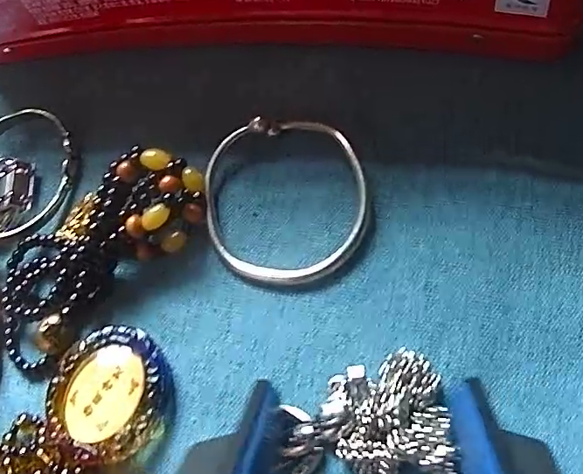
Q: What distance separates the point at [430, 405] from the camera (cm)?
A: ~12 centimetres
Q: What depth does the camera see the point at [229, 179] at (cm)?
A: ~15 centimetres
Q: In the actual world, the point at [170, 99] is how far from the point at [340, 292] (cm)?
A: ~9 centimetres
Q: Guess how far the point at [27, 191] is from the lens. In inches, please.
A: ~7 inches
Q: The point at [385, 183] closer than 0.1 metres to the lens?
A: no
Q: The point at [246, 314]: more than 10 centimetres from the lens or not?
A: yes
